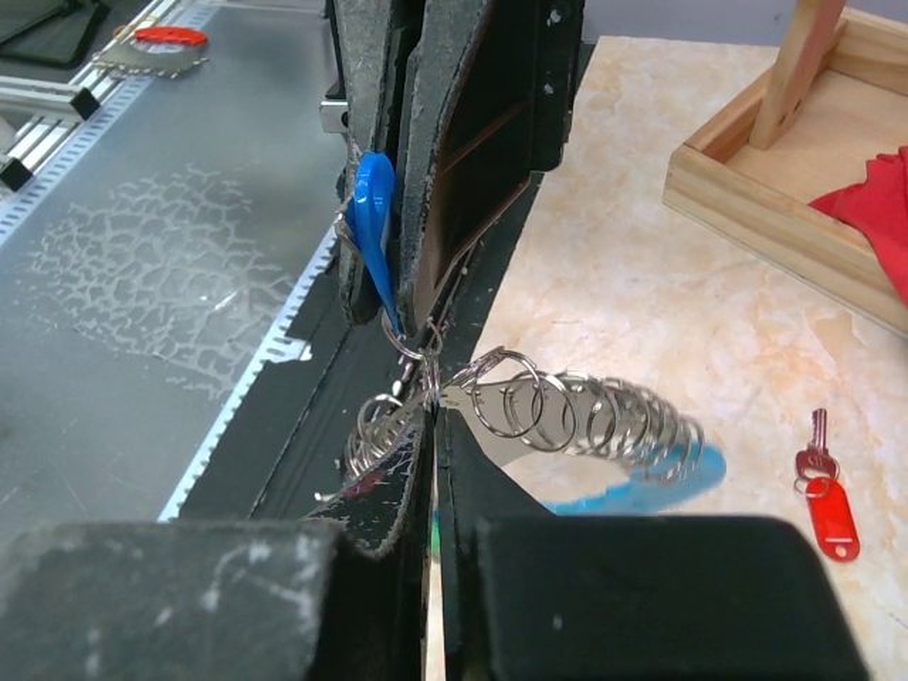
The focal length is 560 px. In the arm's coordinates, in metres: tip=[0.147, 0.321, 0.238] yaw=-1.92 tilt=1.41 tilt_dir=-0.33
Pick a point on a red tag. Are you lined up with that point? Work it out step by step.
Red tag: pixel (827, 500)
Going straight down, the gripper lands at: (490, 562)
Error right in the image ~ 0.205 m
Error up in the image ~ 0.029 m
Image right, in the arm's axes = (cos(yaw), sin(yaw)) = (cos(-1.92), sin(-1.92)) = (-0.342, -0.940)
Image up, in the arm's axes = (-sin(yaw), cos(yaw)) = (0.940, -0.342)
Move = error right * image right + error up * image up = 0.205 * (-0.342, -0.940) + 0.029 * (0.940, -0.342) = (-0.043, -0.203) m
Goal = tip + move = (0.147, 0.321) + (-0.043, -0.203) = (0.104, 0.118) m
Distance to move = sqrt((-0.043)**2 + (-0.203)**2) = 0.208 m
Lined up (within 0.02 m)? 0.208 >= 0.02, so no
